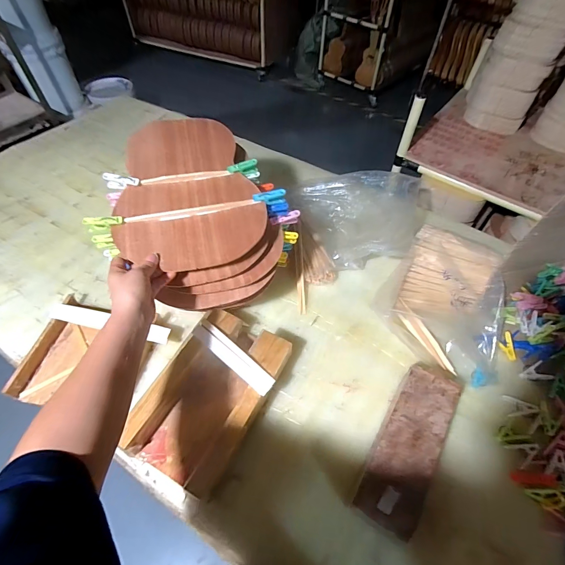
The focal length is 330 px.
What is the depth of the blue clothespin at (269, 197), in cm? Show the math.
Opposite edges: (253, 199), (286, 192)
Real size ≈ 5.8 cm
Apparent size = √((286 - 253)² + (199 - 192)²) = 34 px
Depth = focal length · real size / apparent size = 330 · 5.8 / 34 = 56.3 cm
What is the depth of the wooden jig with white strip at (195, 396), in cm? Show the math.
Opposite edges: (266, 331), (167, 501)
Real size ≈ 33.7 cm
Apparent size = √((266 - 167)² + (501 - 331)²) = 197 px
Depth = focal length · real size / apparent size = 330 · 33.7 / 197 = 56.5 cm
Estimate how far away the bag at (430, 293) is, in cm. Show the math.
Opposite edges: (470, 238), (417, 359)
Real size ≈ 27.1 cm
Apparent size = √((470 - 417)² + (359 - 238)²) = 132 px
Depth = focal length · real size / apparent size = 330 · 27.1 / 132 = 67.8 cm
